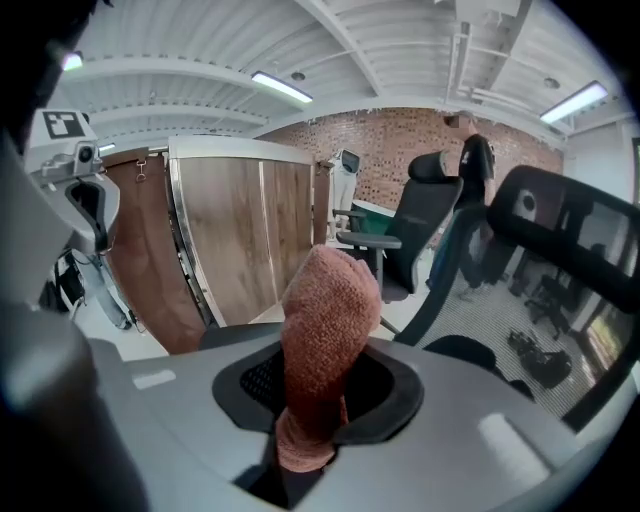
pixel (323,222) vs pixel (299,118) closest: pixel (323,222)
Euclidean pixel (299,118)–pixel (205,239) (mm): 4053
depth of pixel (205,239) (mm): 498
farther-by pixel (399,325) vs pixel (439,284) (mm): 723
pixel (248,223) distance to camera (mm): 640
